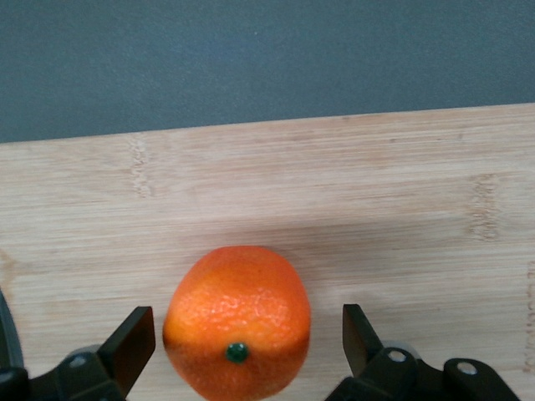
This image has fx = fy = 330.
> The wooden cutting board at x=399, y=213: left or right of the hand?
Right.
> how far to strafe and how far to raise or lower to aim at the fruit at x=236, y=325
Left by 3mm and up by 18mm.
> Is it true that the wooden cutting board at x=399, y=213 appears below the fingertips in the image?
No.
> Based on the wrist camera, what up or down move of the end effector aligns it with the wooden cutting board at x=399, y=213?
Up by 56mm.
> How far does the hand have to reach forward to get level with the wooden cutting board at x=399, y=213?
15mm.
